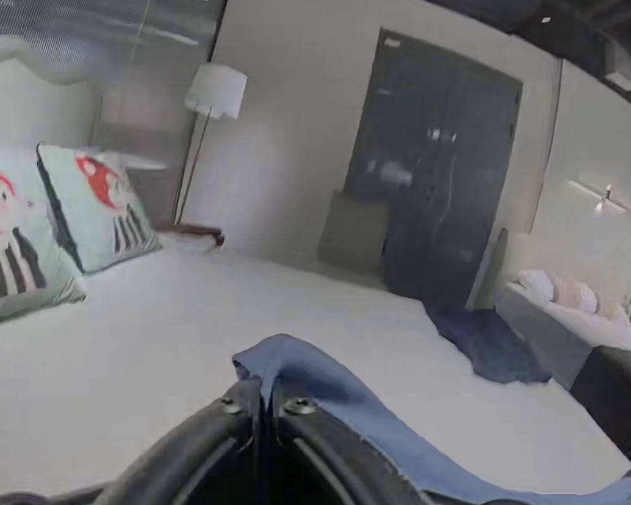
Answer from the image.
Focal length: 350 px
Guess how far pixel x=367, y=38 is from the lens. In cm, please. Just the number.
266

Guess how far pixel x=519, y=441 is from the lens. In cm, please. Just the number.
60

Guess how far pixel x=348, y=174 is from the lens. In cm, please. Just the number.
292

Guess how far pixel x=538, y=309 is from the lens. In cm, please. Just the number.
227

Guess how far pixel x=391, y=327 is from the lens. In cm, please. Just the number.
108

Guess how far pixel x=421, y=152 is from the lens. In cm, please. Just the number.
289

